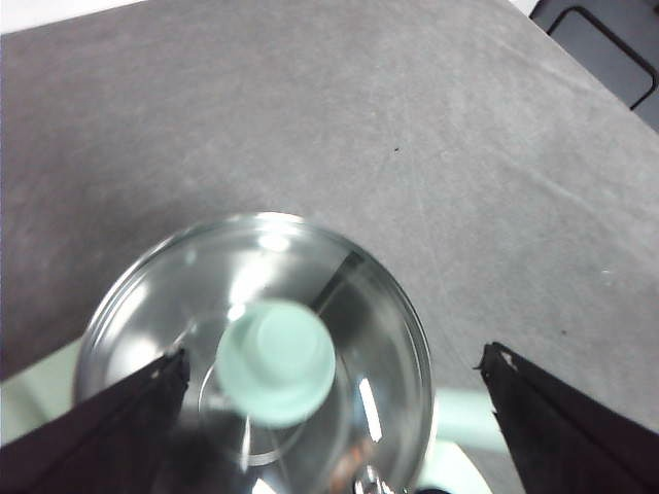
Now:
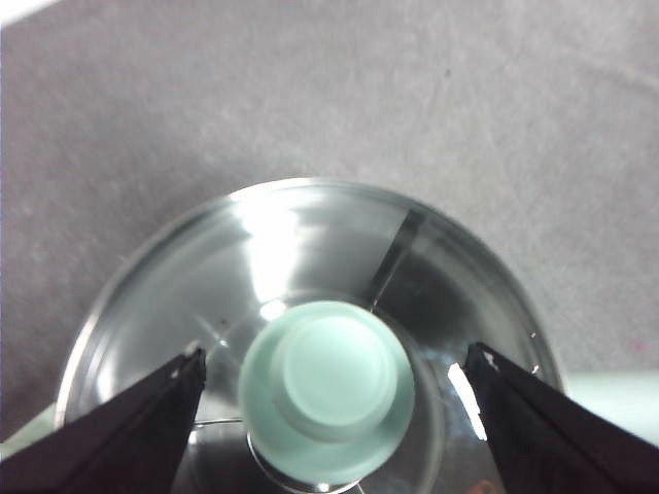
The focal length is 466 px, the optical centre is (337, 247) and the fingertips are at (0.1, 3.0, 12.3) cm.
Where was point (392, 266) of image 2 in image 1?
[332, 290]
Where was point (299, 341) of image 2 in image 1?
[269, 318]
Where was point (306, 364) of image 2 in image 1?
[272, 332]
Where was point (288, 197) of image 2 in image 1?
[266, 226]
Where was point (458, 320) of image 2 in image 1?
[373, 335]
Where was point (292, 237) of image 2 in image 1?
[264, 255]
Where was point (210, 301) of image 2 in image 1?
[194, 293]
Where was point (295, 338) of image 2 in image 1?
[266, 318]
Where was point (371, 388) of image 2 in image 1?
[310, 351]
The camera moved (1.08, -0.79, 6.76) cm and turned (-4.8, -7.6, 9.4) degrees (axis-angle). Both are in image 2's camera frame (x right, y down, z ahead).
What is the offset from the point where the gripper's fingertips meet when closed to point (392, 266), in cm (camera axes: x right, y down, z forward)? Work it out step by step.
In image 1: (332, 290)
Lens distortion: small, but the point shifts too little to triangulate reliably
Depth ≈ 19.9 cm
Right of the camera = (x - centre x) · depth / focal length = (392 - 337) · 19.9 / 466 = 2.3 cm
Down from the camera = (y - centre y) · depth / focal length = (266 - 247) · 19.9 / 466 = 0.8 cm
Offset = (right, down, depth) - fingertips = (2.3, 0.8, 19.9) - (0.1, 3.0, 12.3) = (2.2, -2.2, 7.6) cm
Between the fingers? no
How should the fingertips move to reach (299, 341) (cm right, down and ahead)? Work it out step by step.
In image 1: (269, 318)
Lens distortion: small
With the camera's turn undone = (269, 318) rotated by (4.8, 7.6, -9.4) degrees = (340, 283)
Shift in y = 283 - 341 = -58 px
Pixels from centre = 283 - 247 = 36 px
Depth = (focal length · move down - pixels from centre · move ahead) / shift = (466 · (-0.79) - 36 · 6.76) / (-58) = (-368.14 - 243.36) / (-58) = -611.5 / (-58) = 10.5 cm
Right of the camera = (x - centre x) · depth / focal length = (299 - 337) · 10.5 / 466 = -0.9 cm
Down from the camera = (y - centre y) · depth / focal length = (341 - 247) · 10.5 / 466 = 2.1 cm
Offset = (right, down, depth) - fingertips = (-0.9, 2.1, 10.5) - (0.1, 3.0, 12.3) = (-1.0, -0.9, -1.8) cm
Between the fingers? maybe
